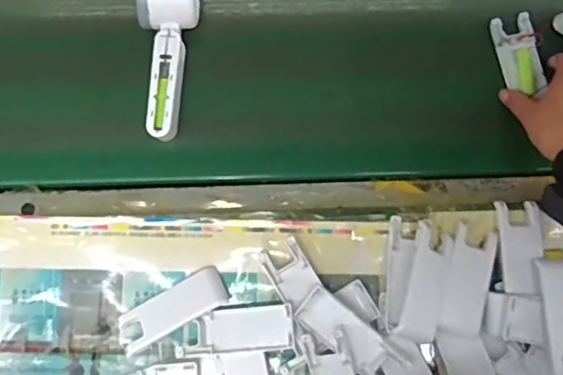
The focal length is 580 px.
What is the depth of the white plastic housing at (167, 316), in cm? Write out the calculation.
Edge pixels: (119, 339), (222, 280)
Physical size ≈ 10.9 cm
Size in the image = √((222 − 119)² + (339 − 280)²) = 119 px
Depth = focal length × physical size / size in the image = 580 × 10.9 / 119 = 53.1 cm
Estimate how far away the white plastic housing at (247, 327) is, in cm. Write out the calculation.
Edge pixels: (201, 331), (293, 325)
Physical size ≈ 8.2 cm
Size in the image = √((293 − 201)² + (331 − 325)²) = 92 px
Depth = focal length × physical size / size in the image = 580 × 8.2 / 92 = 51.7 cm
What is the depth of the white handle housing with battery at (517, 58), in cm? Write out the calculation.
Edge pixels: (518, 14), (538, 94)
Physical size ≈ 8.5 cm
Size in the image = √((538 − 518)² + (94 − 14)²) = 82 px
Depth = focal length × physical size / size in the image = 580 × 8.5 / 82 = 60.1 cm
